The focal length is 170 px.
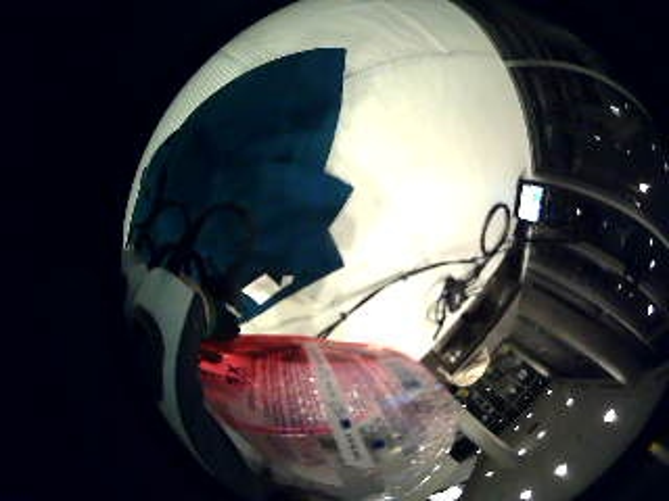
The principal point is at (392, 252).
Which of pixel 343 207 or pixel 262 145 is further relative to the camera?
pixel 343 207

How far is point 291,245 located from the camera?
0.587ft

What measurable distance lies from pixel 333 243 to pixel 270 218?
0.084 meters

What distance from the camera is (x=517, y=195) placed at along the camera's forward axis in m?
0.459

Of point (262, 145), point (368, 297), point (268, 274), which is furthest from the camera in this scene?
point (368, 297)

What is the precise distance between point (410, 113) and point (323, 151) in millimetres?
152

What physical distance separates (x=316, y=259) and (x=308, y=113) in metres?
0.175

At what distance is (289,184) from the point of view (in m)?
0.149

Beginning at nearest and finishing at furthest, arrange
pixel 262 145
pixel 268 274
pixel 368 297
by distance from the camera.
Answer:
1. pixel 262 145
2. pixel 268 274
3. pixel 368 297

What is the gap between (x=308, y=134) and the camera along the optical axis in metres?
0.143

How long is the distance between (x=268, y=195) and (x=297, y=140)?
6.6 centimetres

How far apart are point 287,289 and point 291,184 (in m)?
0.131

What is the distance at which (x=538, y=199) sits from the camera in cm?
40.5

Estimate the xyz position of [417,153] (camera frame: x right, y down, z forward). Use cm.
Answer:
(3.9, -15.5, 23.7)

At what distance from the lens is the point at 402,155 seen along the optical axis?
0.739 feet

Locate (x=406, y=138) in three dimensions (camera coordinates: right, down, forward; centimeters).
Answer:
(2.1, -17.0, 21.8)

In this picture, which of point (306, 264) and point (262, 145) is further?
point (306, 264)

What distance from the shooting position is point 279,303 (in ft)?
0.663

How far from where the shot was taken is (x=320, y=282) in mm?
228

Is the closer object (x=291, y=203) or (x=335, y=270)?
(x=291, y=203)

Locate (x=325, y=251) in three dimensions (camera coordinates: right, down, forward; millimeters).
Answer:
(-84, -1, 204)

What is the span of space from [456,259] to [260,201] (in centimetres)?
38.4

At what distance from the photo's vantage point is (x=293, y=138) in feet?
0.446
